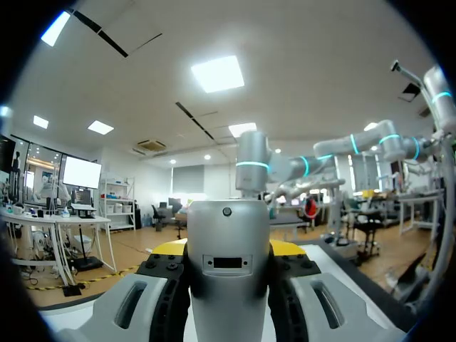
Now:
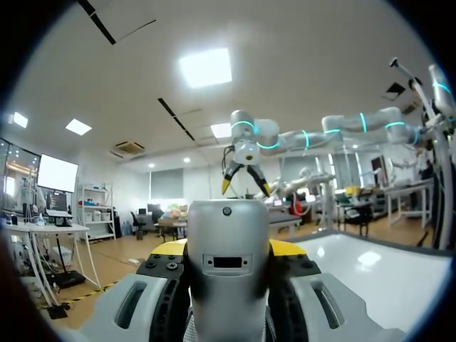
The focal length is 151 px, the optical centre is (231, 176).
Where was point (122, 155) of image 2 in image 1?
[145, 152]
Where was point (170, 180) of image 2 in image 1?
[191, 176]
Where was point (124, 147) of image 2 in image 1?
[146, 145]
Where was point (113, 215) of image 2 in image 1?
[134, 208]
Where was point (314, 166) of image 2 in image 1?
[333, 166]
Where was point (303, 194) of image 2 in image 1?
[321, 194]
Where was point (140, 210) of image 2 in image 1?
[161, 203]
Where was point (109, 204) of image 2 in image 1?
[131, 197]
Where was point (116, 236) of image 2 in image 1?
[136, 227]
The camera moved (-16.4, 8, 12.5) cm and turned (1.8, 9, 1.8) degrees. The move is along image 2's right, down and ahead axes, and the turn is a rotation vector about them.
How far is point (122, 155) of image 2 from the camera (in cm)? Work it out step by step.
Same point in image 1: (145, 152)
Lens distortion: too large to triangulate
Estimated depth ≈ 381.3 cm
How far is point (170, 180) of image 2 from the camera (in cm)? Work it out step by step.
Same point in image 1: (191, 176)
Lens distortion: small
With the camera's turn undone = (191, 176) rotated by (-1.8, -9, -1.8) degrees = (164, 183)
Parallax in x = 164 − 170 = -6 px, too small to triangulate
Estimated depth ≈ 509.3 cm
